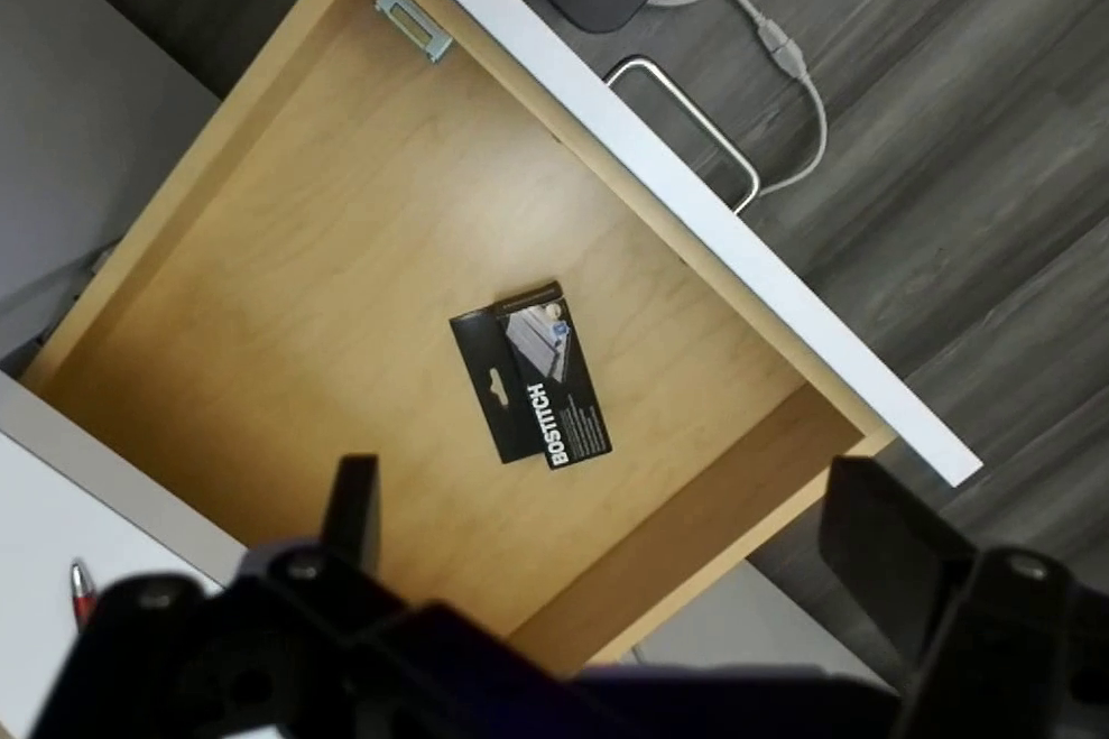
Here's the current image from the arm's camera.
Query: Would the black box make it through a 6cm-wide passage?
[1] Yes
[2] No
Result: 2
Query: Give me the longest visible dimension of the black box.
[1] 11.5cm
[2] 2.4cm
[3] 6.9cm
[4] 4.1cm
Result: 1
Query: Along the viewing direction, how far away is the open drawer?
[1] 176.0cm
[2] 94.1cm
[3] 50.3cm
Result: 3
